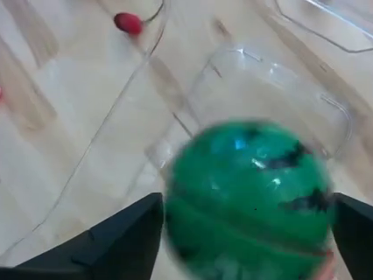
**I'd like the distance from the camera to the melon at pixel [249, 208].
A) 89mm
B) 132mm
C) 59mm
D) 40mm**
A

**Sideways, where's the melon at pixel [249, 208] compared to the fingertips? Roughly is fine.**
left by 4mm

